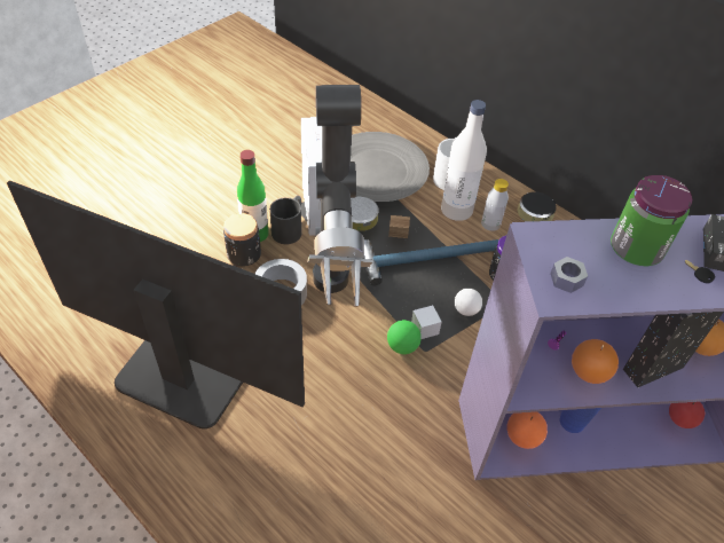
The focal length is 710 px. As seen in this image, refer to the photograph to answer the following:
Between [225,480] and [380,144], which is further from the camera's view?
[380,144]

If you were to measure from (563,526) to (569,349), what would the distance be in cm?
31.1

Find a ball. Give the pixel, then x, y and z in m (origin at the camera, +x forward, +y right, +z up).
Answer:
(467, 301), at (1.436, 0.214, -0.061)

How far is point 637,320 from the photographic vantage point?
1.181 m

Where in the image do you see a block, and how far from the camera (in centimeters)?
(399, 226), 158.8 centimeters

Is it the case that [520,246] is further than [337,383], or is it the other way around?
[337,383]

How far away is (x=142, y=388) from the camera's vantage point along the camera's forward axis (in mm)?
1322

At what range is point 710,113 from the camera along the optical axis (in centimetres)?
147.1

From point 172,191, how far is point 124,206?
115mm

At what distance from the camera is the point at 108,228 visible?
1082 millimetres

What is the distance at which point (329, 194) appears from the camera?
111.7 centimetres

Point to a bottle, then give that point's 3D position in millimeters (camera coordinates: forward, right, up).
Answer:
(465, 167), at (1531, 223, 223)

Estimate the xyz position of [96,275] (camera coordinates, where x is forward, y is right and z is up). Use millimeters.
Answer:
(1208, -452, -7)

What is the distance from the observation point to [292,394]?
1.218 metres

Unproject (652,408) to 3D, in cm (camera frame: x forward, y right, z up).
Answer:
(134.6, 54.9, -25.9)

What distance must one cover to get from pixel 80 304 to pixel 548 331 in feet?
2.762

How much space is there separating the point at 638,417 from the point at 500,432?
0.268 m

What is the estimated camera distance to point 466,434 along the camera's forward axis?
1.293 metres

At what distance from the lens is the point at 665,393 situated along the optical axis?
109.2 cm

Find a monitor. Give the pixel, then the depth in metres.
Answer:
[173,308], 1.162 metres

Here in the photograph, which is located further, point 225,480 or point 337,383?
point 337,383
